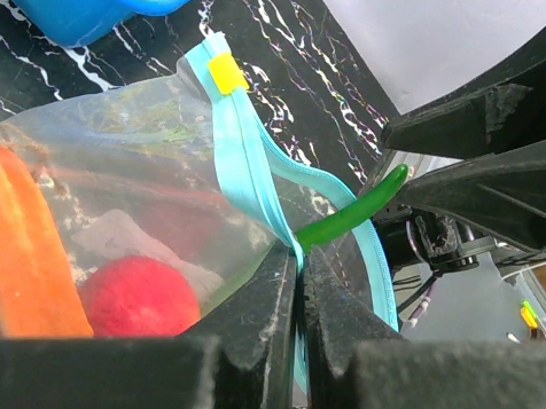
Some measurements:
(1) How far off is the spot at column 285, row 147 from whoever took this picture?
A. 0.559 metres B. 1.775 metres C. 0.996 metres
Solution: A.
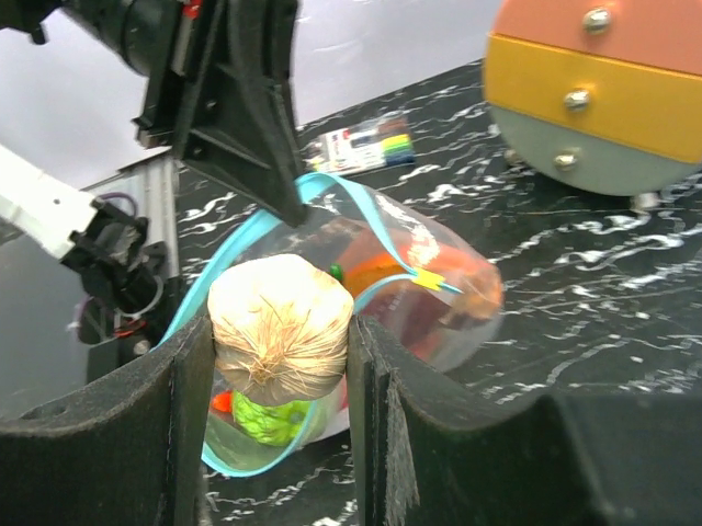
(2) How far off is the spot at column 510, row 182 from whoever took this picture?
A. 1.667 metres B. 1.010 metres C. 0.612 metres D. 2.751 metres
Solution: C.
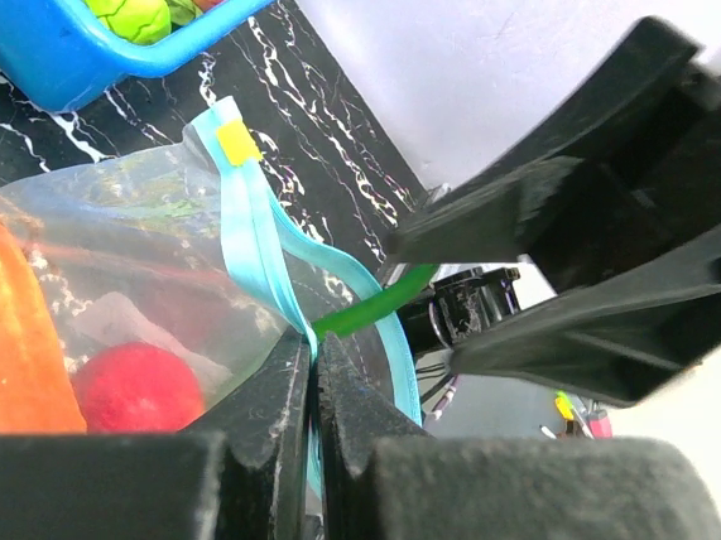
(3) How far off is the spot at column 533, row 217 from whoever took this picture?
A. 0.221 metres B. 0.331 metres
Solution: A.
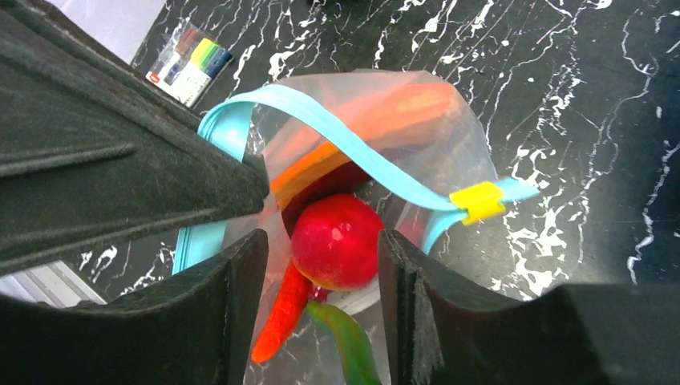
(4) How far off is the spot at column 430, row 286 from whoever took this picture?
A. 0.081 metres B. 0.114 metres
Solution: A.
